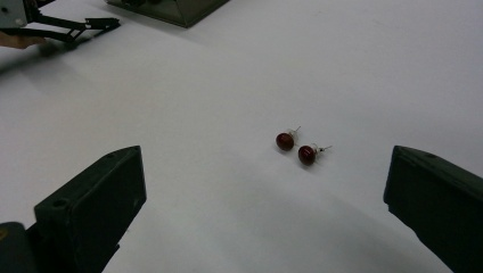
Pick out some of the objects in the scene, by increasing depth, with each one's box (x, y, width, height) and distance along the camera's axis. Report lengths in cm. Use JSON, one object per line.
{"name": "dark red stud earring", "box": [298, 144, 33, 22], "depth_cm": 13.9}
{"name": "dark red stud earring", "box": [276, 126, 24, 25], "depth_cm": 14.8}

